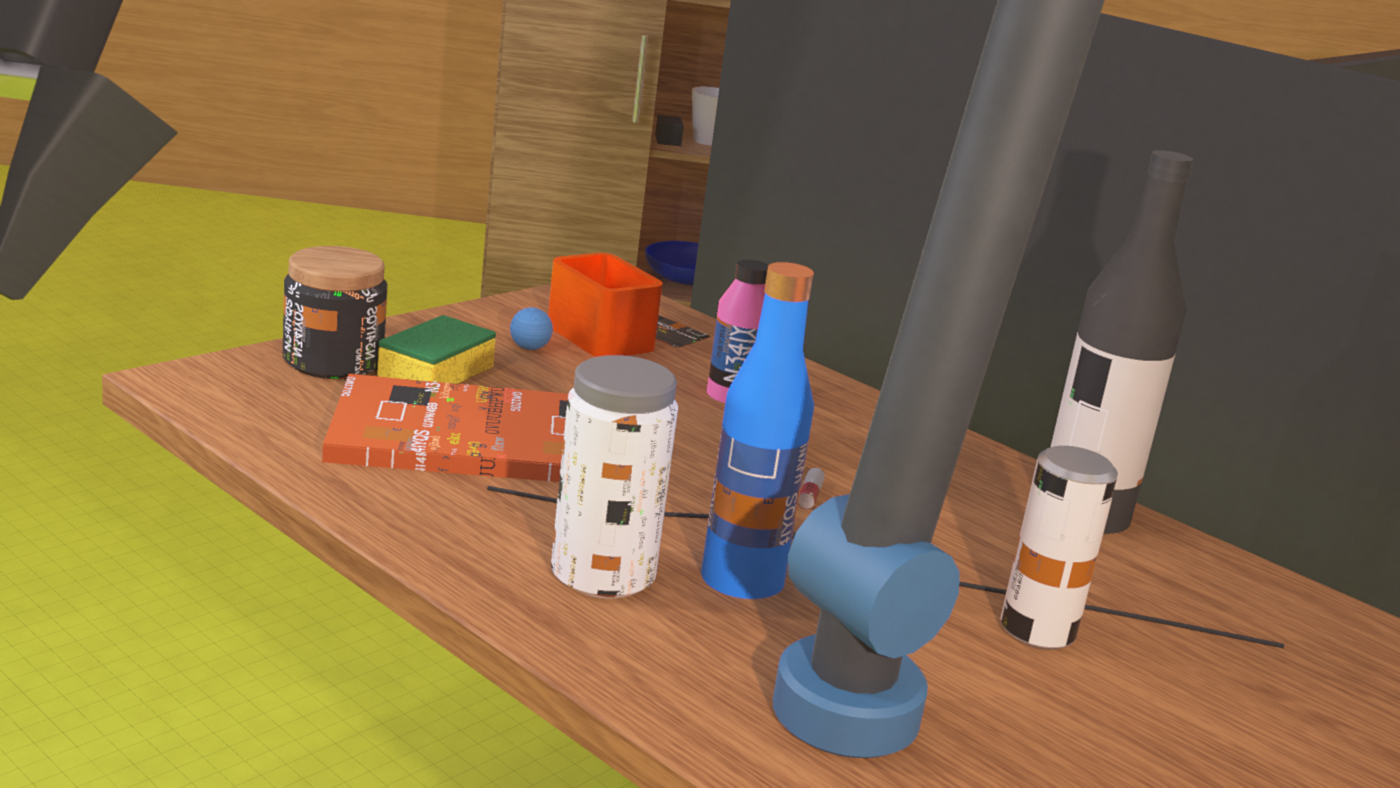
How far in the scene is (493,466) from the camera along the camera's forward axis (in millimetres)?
1195

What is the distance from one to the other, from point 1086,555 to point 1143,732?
12.1cm

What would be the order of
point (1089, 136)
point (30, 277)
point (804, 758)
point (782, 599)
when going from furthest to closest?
point (1089, 136), point (782, 599), point (804, 758), point (30, 277)

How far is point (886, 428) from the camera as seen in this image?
87.2 centimetres

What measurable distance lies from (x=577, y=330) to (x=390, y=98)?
8.481 ft

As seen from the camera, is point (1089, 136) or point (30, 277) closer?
point (30, 277)

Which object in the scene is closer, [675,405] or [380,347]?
[675,405]

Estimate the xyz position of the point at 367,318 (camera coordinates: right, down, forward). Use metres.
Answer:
(-0.283, -0.064, 1.319)

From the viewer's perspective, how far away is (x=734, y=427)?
1.036 metres

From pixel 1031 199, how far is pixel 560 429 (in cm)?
53.5

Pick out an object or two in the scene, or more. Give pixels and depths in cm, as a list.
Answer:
- jar (334, 311): 130.1 cm
- bottle (736, 325): 136.4 cm

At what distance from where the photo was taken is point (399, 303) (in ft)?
11.118

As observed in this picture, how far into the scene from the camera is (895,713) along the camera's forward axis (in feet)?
2.981

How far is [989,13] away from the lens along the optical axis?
4.866 feet

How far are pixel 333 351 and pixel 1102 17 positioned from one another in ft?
2.452

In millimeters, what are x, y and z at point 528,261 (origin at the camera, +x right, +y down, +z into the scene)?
(-304, -235, 2746)

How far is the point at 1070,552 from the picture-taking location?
1.028m

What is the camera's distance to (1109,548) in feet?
4.000
